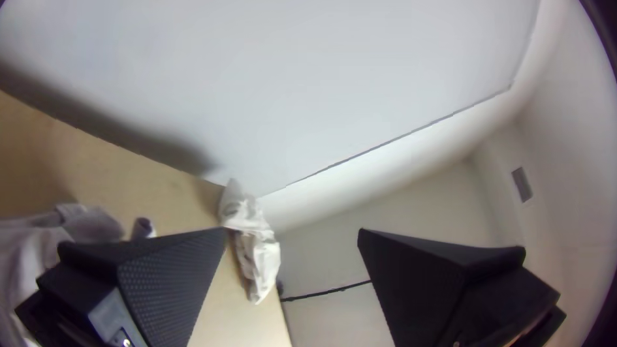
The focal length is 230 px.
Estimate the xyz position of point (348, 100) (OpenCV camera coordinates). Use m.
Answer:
(0.114, -0.200, 0.593)

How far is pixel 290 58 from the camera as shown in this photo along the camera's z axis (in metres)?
0.410

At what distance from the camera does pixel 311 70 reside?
1.496ft

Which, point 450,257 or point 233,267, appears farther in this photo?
point 233,267

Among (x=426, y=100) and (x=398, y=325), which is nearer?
(x=398, y=325)

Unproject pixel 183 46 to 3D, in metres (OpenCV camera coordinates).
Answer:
(-0.212, -0.224, 0.301)

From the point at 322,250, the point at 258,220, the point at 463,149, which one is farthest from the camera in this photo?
the point at 322,250

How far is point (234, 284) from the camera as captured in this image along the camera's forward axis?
0.447 meters

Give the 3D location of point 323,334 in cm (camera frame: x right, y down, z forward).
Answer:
(15.9, 139.7, 158.7)

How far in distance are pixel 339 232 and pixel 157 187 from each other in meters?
1.546

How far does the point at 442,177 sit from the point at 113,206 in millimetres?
1932

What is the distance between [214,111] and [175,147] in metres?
0.169

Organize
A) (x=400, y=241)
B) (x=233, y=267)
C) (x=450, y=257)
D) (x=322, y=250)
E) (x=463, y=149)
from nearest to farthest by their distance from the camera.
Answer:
(x=450, y=257)
(x=400, y=241)
(x=233, y=267)
(x=463, y=149)
(x=322, y=250)

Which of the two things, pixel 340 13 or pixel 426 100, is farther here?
pixel 426 100

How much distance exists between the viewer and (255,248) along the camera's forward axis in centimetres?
50.6

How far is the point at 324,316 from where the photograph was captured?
163.0 centimetres

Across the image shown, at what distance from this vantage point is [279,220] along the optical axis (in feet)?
4.997

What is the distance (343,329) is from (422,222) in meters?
1.095

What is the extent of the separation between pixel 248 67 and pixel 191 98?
0.141 meters

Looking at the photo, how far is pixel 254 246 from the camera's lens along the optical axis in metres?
0.505

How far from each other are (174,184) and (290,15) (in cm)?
39.7

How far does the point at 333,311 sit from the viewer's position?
5.322ft

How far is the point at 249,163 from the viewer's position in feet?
2.430
